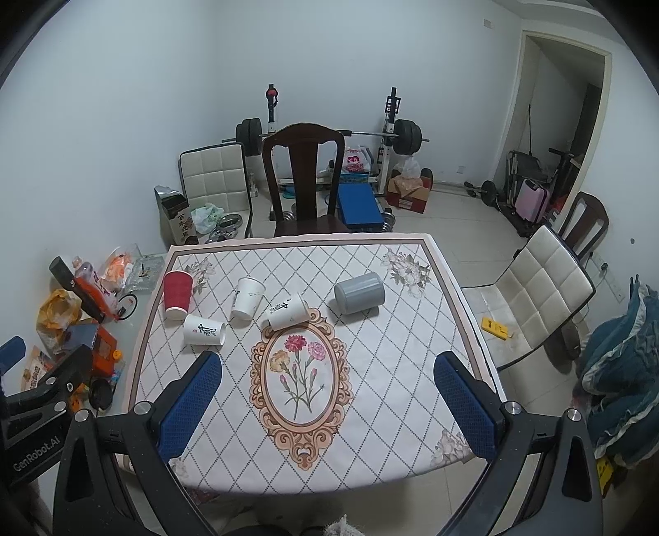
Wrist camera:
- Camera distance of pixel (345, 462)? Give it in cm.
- The camera is 39 cm from pixel (345, 462).
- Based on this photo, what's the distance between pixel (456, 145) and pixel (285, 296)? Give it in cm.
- ~264 cm
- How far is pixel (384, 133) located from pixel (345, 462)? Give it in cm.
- About 219 cm.
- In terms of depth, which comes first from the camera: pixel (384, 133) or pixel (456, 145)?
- The closer one is pixel (384, 133).
